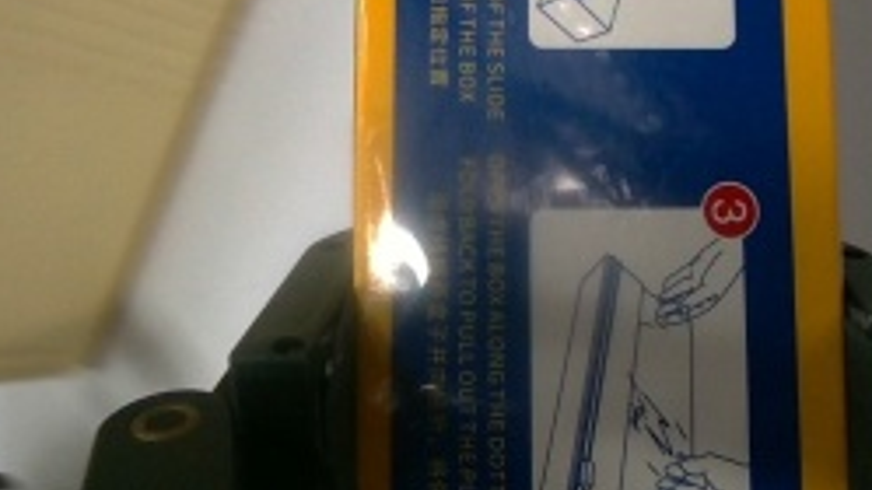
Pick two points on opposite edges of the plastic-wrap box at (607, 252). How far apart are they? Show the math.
Actual span ~ 5.3 cm
Opposite edges: (358, 252), (838, 252)
Span in the image = 838 - 358 = 480 px
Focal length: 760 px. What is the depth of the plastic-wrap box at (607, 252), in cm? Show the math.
Distance = focal length * actual span / span in the image = 760 * 5.3 / 480 = 8.4 cm
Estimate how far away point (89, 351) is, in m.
0.335
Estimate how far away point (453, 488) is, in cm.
8.0
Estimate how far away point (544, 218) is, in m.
0.084
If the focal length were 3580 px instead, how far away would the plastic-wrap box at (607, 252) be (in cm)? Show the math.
Distance = focal length * actual span / span in the image = 3580 * 5.3 / 480 = 39.5 cm
